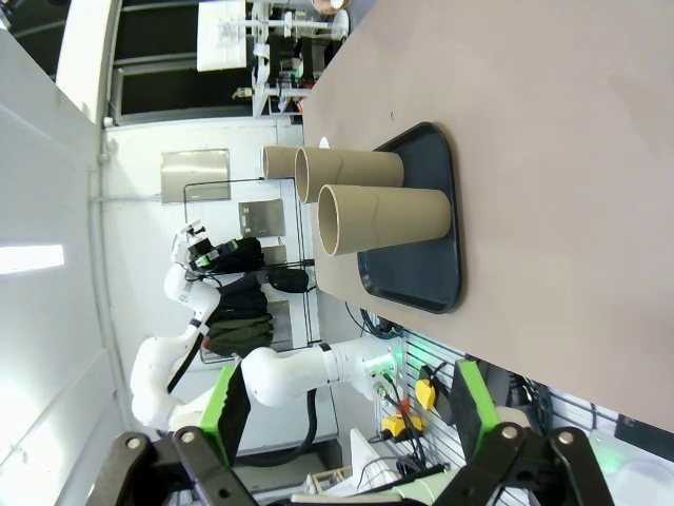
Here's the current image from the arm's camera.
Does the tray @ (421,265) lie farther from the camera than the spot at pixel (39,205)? no
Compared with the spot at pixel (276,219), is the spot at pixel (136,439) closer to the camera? yes
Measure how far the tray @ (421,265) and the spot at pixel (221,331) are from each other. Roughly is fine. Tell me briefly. I get 3.6 meters.
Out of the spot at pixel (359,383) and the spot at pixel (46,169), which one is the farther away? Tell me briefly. I'd go with the spot at pixel (46,169).
